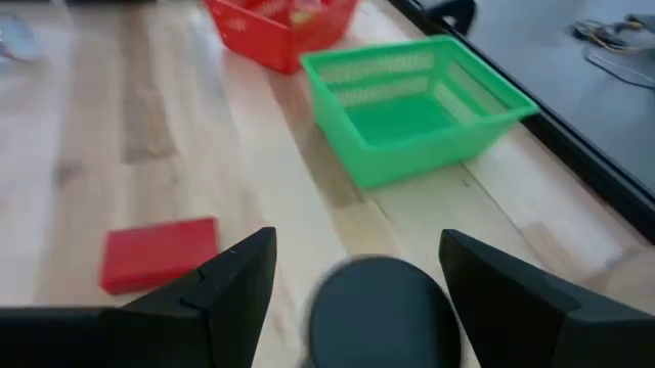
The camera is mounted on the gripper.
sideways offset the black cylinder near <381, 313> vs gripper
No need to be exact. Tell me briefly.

I'd say 4 millimeters right.

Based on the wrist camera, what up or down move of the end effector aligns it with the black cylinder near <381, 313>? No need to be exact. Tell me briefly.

Approximately 9 millimeters down.

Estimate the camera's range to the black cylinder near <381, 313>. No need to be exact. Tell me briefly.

90 millimeters from the camera.

